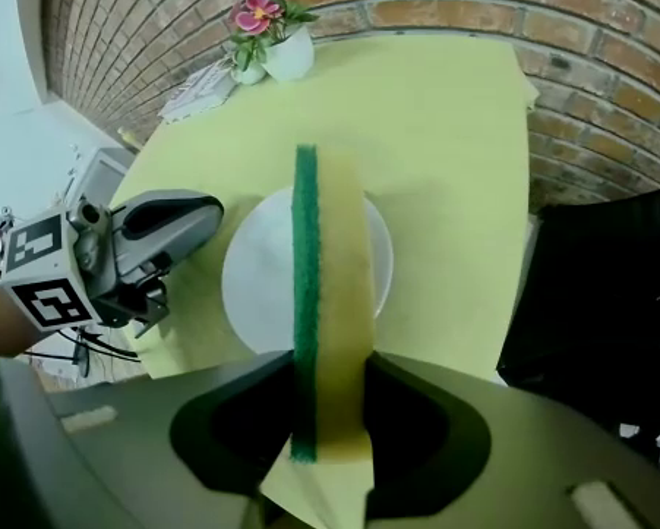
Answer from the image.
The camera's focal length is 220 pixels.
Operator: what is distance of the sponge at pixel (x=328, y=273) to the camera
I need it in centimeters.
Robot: approx. 9.8 centimeters
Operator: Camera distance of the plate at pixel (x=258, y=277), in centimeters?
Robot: approx. 19.3 centimeters
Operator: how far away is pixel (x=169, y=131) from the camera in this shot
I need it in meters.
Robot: approx. 0.421 meters
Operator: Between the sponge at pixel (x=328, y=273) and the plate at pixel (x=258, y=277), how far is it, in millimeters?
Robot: approx. 114 millimeters
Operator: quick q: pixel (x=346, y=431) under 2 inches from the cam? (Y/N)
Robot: N
